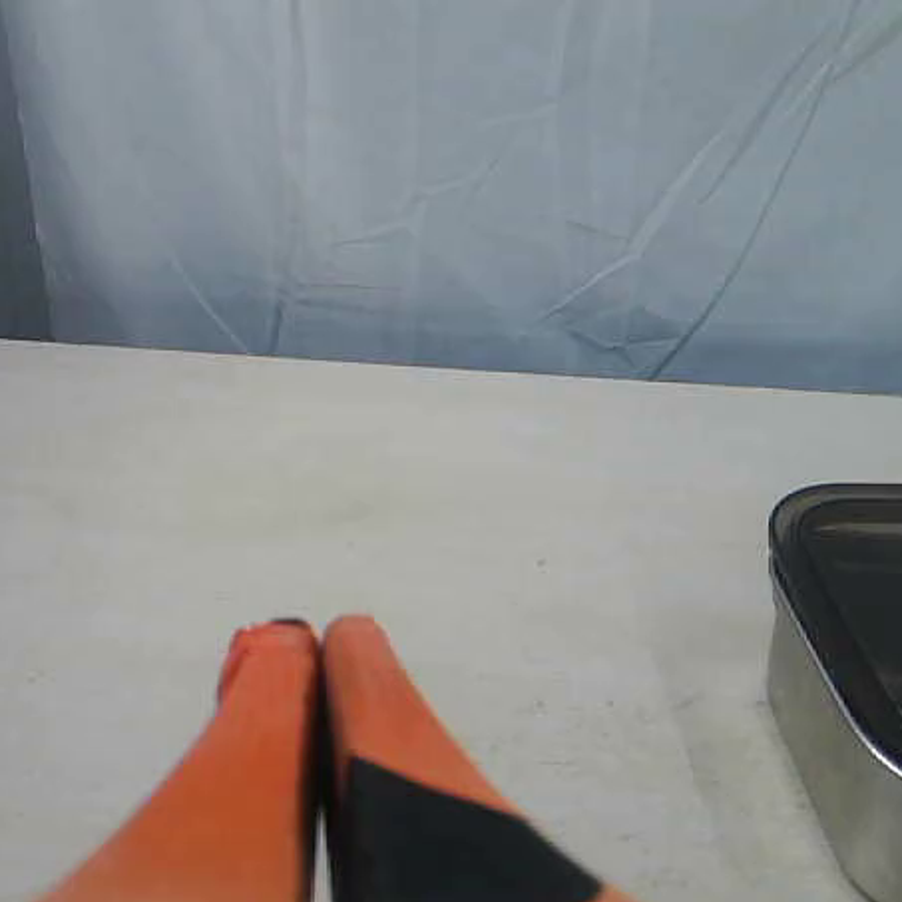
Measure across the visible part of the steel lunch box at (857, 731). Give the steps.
Real span ≈ 15.8 cm
Edge pixels: (857, 484), (857, 887)
Span in the image = 887 − 484 = 403 px
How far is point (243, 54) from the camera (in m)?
0.673
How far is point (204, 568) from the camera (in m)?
0.478
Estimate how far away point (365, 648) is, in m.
0.107
